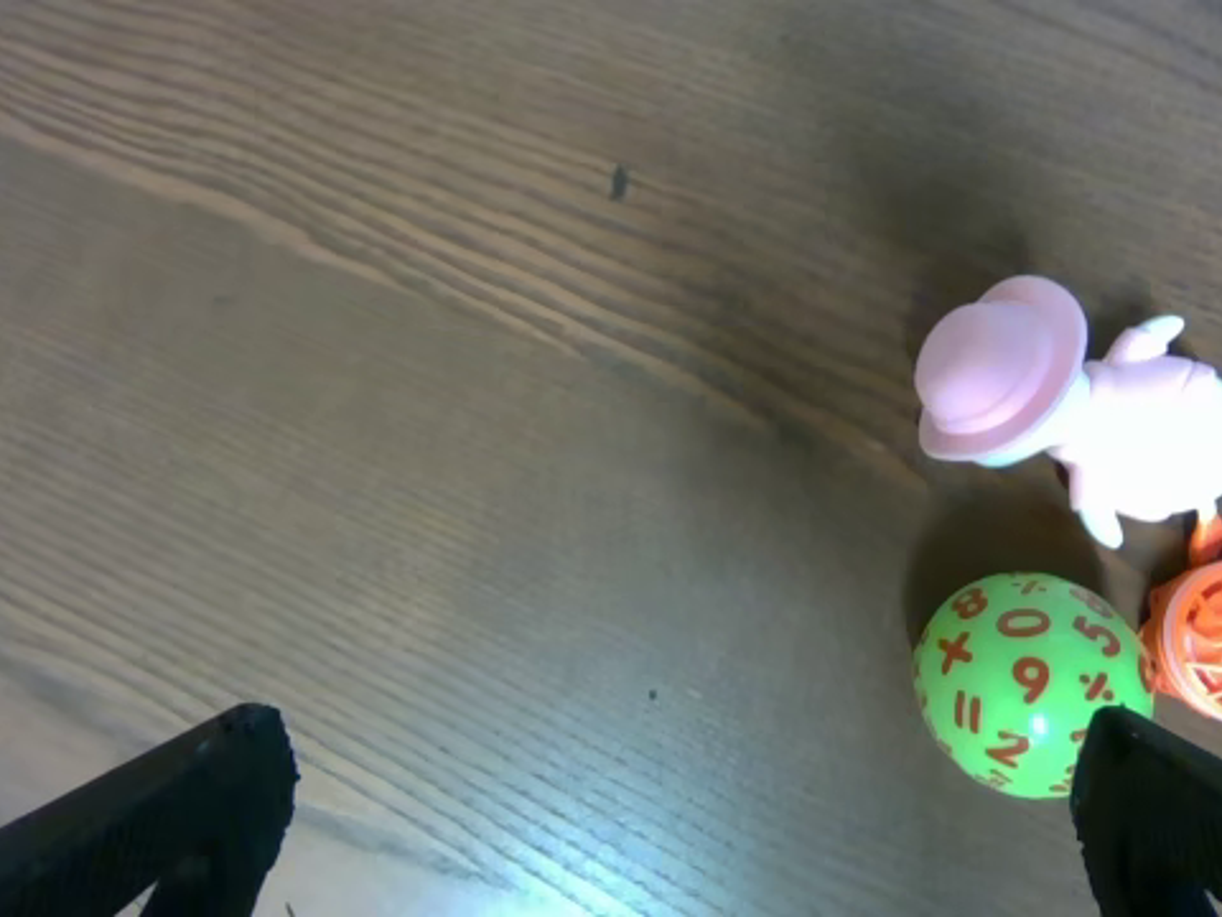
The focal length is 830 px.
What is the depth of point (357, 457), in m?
0.316
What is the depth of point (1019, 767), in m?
0.228
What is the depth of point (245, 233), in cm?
33.7
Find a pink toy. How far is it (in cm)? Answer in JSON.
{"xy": [1146, 424], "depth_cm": 25.8}
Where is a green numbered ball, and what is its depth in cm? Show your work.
Pixel: (1027, 650)
Endpoints: (948, 751), (1106, 603)
Apparent size = √((1106 − 948)² + (751 − 603)²) = 216 px
Actual size ≈ 6.2 cm
Depth = focal length × actual size ÷ apparent size = 830 × 6.2 ÷ 216 = 23.8 cm
